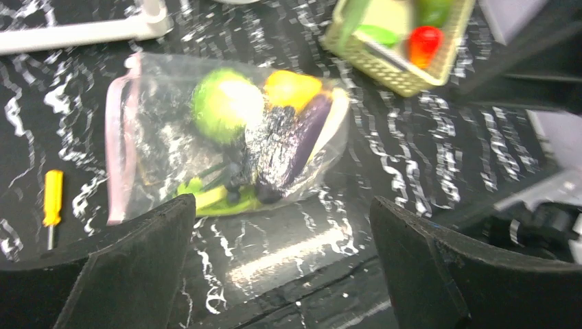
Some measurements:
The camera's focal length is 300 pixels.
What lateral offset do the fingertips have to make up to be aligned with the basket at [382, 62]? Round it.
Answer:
6 inches right
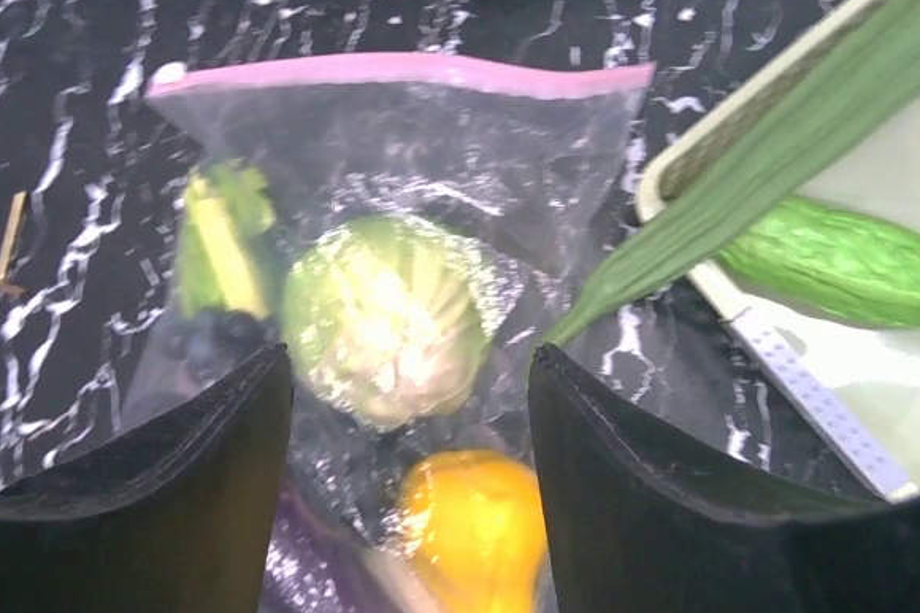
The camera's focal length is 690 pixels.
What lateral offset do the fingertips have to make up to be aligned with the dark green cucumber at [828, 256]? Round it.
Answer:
7 inches right
